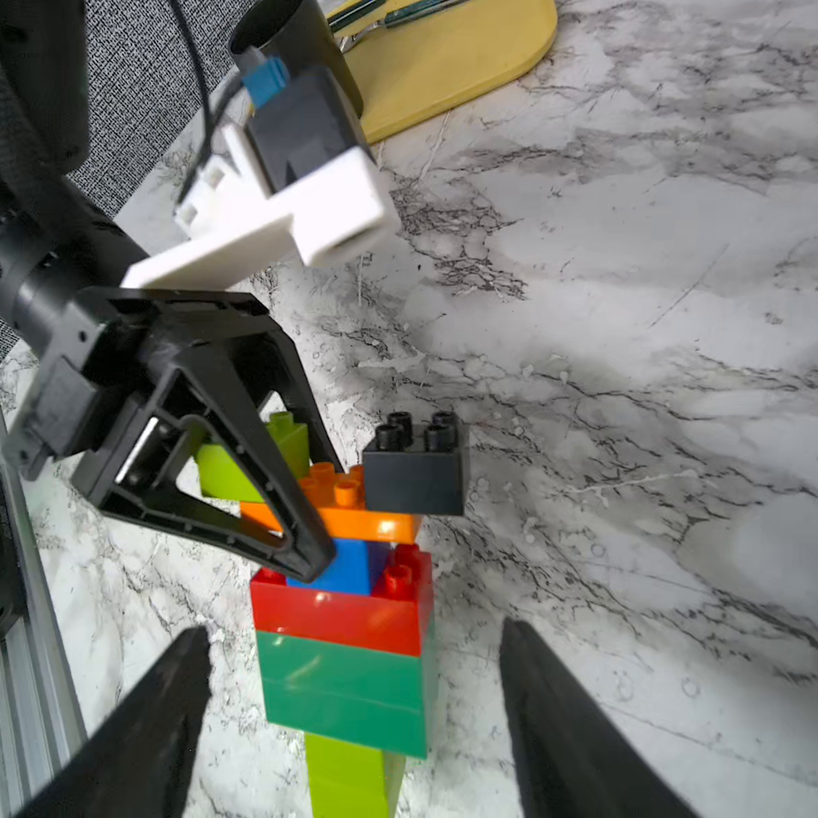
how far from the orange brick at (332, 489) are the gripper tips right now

approx 6.7 cm

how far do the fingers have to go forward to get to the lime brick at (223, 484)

It's 6.3 cm.

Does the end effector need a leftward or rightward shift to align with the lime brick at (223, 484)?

That's left.

